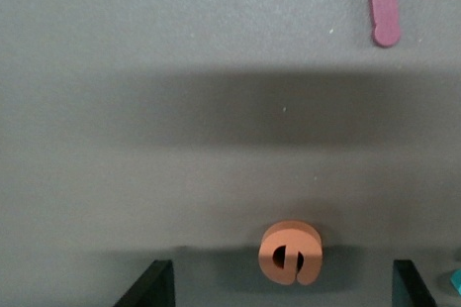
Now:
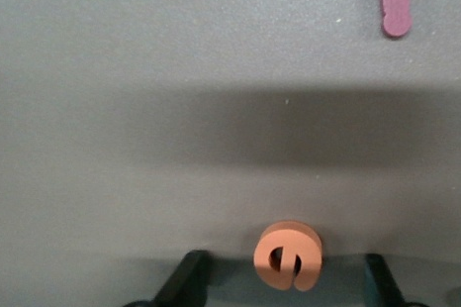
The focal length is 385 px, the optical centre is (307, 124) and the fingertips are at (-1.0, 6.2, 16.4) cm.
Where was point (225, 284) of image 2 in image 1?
[225, 274]
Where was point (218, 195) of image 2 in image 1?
[215, 182]
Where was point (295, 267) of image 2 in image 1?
[297, 263]
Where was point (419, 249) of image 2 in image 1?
[411, 237]
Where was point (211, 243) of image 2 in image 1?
[209, 232]
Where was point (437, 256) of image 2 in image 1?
[428, 244]
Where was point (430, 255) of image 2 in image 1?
[421, 243]
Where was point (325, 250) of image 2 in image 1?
[324, 241]
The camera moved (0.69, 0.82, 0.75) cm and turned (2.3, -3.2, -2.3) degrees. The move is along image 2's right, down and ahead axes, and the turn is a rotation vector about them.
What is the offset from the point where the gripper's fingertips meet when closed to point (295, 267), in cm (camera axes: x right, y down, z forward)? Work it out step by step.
Same point in image 1: (297, 263)
Lens distortion: small
Corrected for the turn = (297, 263) rotated by (-2.3, 3.2, 2.3) degrees = (313, 281)
Disparity in x = 313 - 295 = 18 px
Pixels from centre = 313 - 307 = 6 px
Depth = (focal length × move right - pixels from centre × move ahead) / disparity = (385 × 0.69 - 6 × 0.75) / 18 = (265.65 - 4.5) / 18 = 261.15 / 18 = 14.5 cm
Right of the camera = (x - centre x) × depth / focal length = (295 - 307) × 14.5 / 385 = -0.5 cm
Down from the camera = (y - centre y) × depth / focal length = (267 - 124) × 14.5 / 385 = 5.4 cm
From the fingertips = (right, down, depth) - fingertips = (-0.5, 5.4, 14.5) - (-1.0, 6.2, 16.4) = (0.5, -0.8, -1.9) cm
Between the fingers? yes
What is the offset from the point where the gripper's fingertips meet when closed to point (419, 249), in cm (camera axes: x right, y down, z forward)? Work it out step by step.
Same point in image 1: (411, 237)
Lens distortion: small
Corrected for the turn = (411, 237) rotated by (-2.3, 3.2, 2.3) degrees = (431, 261)
Disparity in x = 431 - 419 = 12 px
Pixels from centre = 431 - 307 = 124 px
Depth = (focal length × move right - pixels from centre × move ahead) / disparity = (385 × 0.69 - 124 × 0.75) / 12 = (265.65 - 93) / 12 = 172.65 / 12 = 14.4 cm
Right of the camera = (x - centre x) × depth / focal length = (419 - 307) × 14.4 / 385 = 4.2 cm
Down from the camera = (y - centre y) × depth / focal length = (249 - 124) × 14.4 / 385 = 4.7 cm
From the fingertips = (right, down, depth) - fingertips = (4.2, 4.7, 14.4) - (-1.0, 6.2, 16.4) = (5.2, -1.5, -2.0) cm
Between the fingers? no
